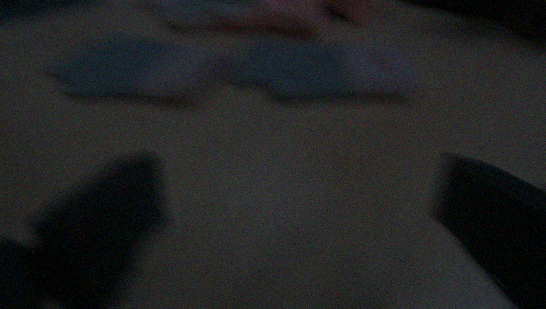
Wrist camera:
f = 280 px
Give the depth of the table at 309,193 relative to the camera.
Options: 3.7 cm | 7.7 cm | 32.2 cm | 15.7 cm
15.7 cm
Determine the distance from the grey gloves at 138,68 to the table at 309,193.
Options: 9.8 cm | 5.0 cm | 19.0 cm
19.0 cm
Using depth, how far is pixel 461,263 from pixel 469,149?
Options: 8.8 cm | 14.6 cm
8.8 cm
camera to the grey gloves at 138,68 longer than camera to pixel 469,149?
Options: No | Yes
Yes
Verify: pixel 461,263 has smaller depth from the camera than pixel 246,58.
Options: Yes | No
Yes
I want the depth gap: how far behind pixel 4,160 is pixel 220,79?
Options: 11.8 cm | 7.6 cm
7.6 cm
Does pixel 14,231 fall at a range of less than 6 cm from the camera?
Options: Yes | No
No
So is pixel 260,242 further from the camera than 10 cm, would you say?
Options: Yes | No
Yes
